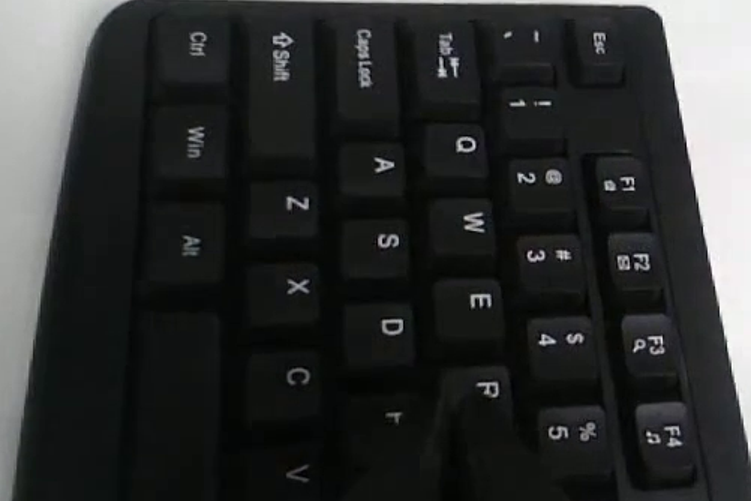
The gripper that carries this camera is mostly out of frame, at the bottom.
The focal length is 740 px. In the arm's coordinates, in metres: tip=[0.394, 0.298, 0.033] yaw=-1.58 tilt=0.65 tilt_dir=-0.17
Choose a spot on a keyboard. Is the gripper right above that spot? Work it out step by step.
Keyboard: at (339, 216)
Where the gripper would land: (434, 489)
Offset right in the image ≈ -0.022 m
Offset up in the image ≈ 0.056 m
Image right, in the arm's axes = (cos(yaw), sin(yaw)) = (cos(-1.58), sin(-1.58)) = (-0.009, -1.000)
Image up, in the arm's axes = (-sin(yaw), cos(yaw)) = (1.000, -0.009)
Move = offset right × image right + offset up × image up = -0.022 × (-0.009, -1.000) + 0.056 × (1.000, -0.009) = (0.056, 0.021) m
New position = tip + move = (0.394, 0.298) + (0.056, 0.021) = (0.450, 0.319) m
Length of the move = √(0.056² + 0.021²) = 0.060 m
Lined up (within 0.02 m)? 0.060 ≥ 0.02, so no
